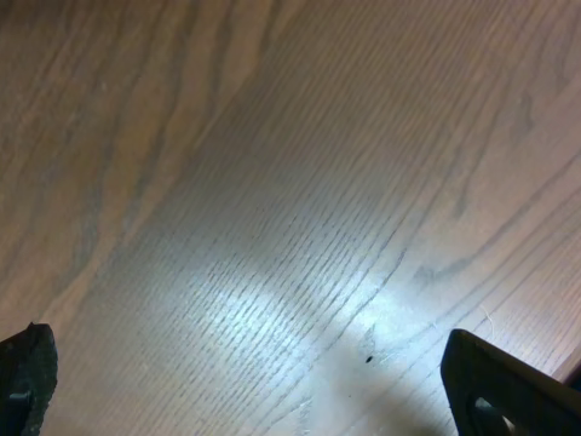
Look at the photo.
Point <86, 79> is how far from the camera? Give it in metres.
0.203 metres.
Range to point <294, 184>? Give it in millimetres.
253 millimetres.
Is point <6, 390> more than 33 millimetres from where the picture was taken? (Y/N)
Y.
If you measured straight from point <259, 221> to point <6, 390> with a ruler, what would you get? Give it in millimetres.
187 millimetres.
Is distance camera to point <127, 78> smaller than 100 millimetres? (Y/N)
N.
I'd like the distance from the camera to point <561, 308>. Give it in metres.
0.348 metres.
